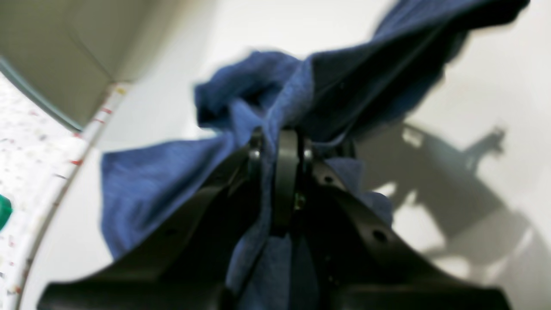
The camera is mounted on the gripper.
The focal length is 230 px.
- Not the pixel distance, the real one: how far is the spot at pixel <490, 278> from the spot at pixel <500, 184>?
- 9.4 centimetres
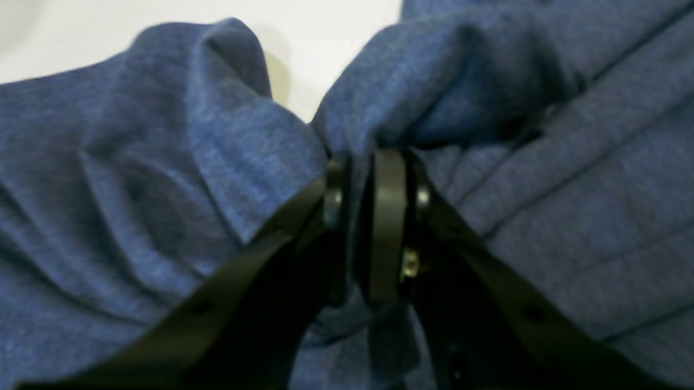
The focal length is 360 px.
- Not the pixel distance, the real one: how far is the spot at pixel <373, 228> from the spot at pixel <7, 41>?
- 24.2 centimetres
